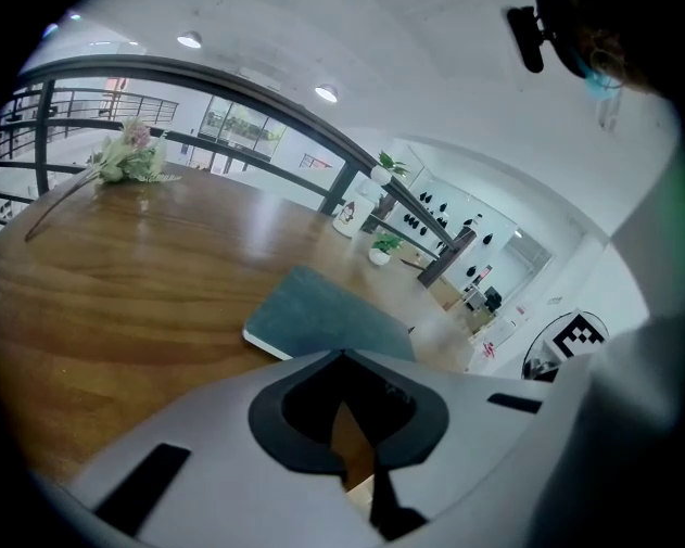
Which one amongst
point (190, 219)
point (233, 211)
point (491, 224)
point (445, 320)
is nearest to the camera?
point (190, 219)

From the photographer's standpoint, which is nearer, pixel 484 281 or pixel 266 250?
pixel 266 250

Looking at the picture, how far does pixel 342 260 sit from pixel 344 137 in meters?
0.492

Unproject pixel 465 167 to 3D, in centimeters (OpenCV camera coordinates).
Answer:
(259.3, -223.1, 260.5)

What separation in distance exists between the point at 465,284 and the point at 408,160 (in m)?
3.129

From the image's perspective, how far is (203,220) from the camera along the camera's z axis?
19.4 cm

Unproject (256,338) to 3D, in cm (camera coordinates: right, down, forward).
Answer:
(-6.8, 5.1, 11.7)

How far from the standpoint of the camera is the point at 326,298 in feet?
0.652

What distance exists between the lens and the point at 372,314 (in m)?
0.227

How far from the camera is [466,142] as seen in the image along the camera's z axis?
149.0 cm

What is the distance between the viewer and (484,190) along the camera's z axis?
2.621 m

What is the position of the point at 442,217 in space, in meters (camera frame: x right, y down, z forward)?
(2.411, -1.355, 3.483)

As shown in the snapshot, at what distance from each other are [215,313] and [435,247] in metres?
4.159

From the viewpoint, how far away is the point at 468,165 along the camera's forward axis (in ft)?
8.154

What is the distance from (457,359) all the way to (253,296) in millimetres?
414

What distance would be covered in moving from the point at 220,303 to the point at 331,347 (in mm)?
114

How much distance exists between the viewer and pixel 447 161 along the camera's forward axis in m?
2.843

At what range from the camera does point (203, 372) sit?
0.086 metres

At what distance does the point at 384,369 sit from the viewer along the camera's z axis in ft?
0.261

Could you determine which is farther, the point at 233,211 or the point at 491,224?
the point at 491,224

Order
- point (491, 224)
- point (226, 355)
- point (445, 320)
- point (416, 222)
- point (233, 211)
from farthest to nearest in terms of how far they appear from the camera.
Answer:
point (416, 222) > point (491, 224) > point (445, 320) > point (233, 211) > point (226, 355)

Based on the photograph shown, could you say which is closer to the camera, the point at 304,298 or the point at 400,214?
the point at 304,298

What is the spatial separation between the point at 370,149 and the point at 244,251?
3.957 metres
